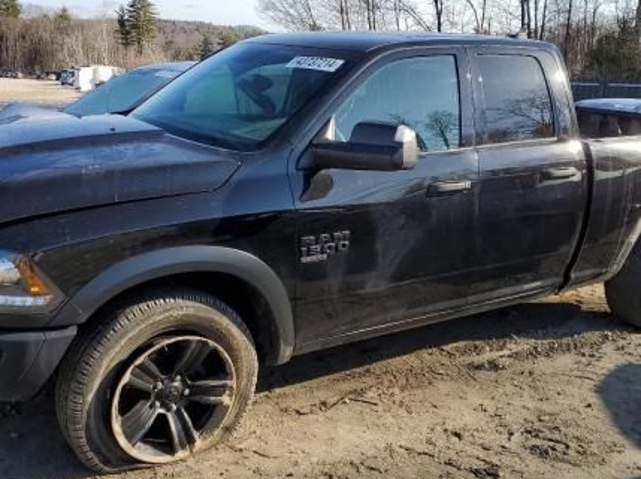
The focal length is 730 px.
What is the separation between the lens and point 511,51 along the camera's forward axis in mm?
4265

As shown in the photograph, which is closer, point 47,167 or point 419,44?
point 47,167

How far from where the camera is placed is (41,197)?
2.82m

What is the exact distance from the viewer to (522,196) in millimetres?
4098

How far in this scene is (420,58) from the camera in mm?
3856

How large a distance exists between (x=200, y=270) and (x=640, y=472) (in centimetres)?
224

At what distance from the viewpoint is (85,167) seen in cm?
302

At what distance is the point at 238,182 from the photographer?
320 centimetres

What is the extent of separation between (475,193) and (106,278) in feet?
6.53

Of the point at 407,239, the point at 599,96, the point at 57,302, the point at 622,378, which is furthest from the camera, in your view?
the point at 599,96

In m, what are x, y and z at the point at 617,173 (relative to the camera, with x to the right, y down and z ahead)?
(1.85, -0.41, 4.60)

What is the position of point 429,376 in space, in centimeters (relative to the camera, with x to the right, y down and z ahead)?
(64, 81, 438)

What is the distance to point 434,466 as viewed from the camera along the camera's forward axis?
11.3 feet

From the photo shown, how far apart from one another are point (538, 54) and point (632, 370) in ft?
6.68

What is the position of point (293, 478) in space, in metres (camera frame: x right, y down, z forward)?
(-0.12, 1.06, 3.31)

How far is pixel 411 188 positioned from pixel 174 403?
1.53 meters

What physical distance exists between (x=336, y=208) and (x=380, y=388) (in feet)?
4.21

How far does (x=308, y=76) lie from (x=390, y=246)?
95 centimetres

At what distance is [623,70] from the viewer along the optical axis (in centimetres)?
3704

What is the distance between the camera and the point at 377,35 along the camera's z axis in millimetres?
4126

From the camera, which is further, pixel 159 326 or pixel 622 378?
pixel 622 378

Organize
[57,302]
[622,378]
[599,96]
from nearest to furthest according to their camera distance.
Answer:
[57,302] < [622,378] < [599,96]
